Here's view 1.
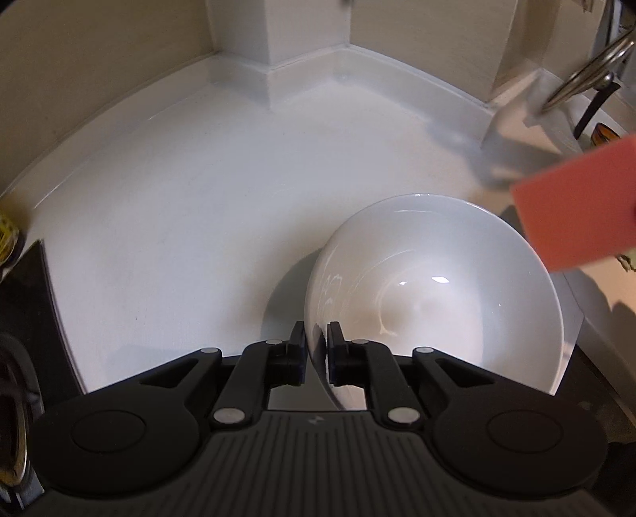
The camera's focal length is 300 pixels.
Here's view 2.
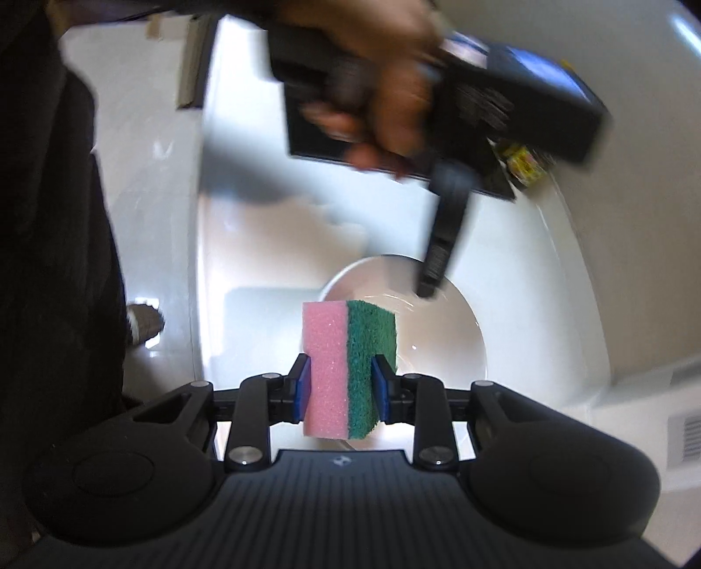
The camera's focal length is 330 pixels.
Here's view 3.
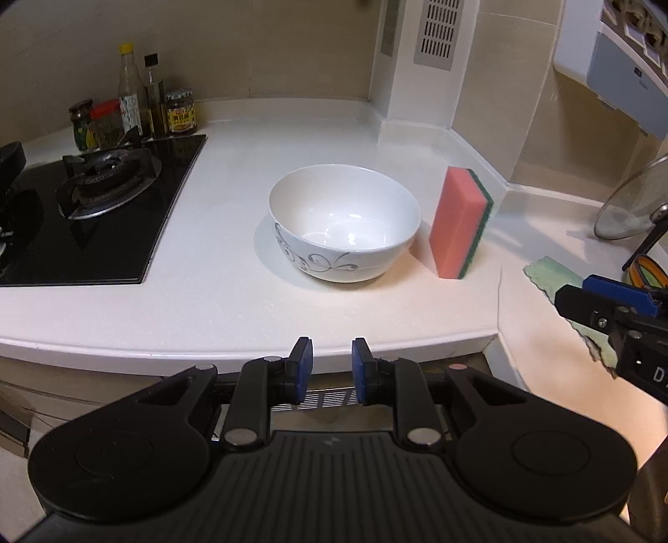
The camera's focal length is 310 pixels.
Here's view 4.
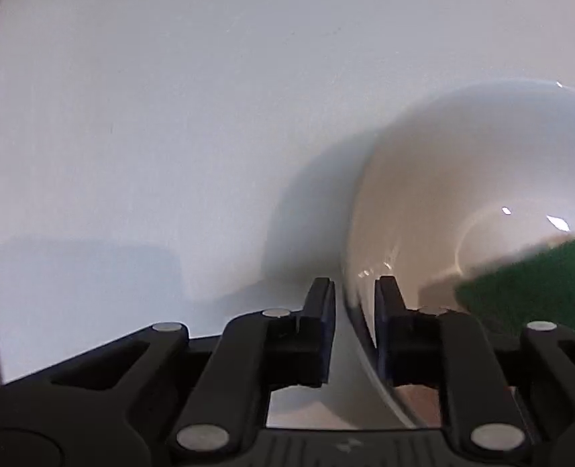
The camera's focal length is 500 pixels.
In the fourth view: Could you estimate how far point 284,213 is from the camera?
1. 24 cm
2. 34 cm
1. 24 cm
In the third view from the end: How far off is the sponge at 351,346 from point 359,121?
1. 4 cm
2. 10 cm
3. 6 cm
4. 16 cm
2. 10 cm
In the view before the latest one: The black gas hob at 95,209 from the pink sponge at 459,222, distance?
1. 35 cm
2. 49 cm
2. 49 cm
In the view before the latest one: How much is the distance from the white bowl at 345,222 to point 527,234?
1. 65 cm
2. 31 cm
2. 31 cm
